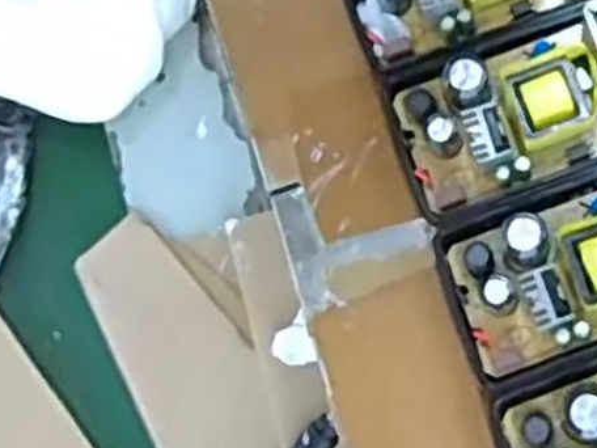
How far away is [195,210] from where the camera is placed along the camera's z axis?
1.170 feet

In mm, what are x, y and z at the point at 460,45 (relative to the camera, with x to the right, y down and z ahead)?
(49, -54, 280)

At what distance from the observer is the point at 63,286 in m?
0.371

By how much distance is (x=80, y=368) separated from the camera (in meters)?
0.365

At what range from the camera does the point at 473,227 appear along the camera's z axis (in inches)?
10.67

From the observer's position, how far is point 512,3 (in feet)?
0.902

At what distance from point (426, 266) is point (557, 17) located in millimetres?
85

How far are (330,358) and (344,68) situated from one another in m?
0.090

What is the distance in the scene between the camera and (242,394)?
1.099ft

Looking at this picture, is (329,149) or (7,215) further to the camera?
(7,215)

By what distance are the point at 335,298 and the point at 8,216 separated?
0.467 feet

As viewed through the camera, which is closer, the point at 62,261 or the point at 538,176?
the point at 538,176

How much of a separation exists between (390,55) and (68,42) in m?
0.134

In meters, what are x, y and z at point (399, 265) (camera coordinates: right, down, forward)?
(0.031, 0.012, 0.285)

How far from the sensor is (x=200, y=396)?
340 mm

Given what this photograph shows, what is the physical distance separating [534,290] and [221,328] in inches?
5.08

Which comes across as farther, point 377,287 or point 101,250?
point 101,250

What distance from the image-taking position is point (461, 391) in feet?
0.921

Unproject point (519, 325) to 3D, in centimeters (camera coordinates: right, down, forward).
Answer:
(6.3, 2.9, 26.5)

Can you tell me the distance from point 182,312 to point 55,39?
0.354ft

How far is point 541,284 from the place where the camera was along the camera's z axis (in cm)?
24.5
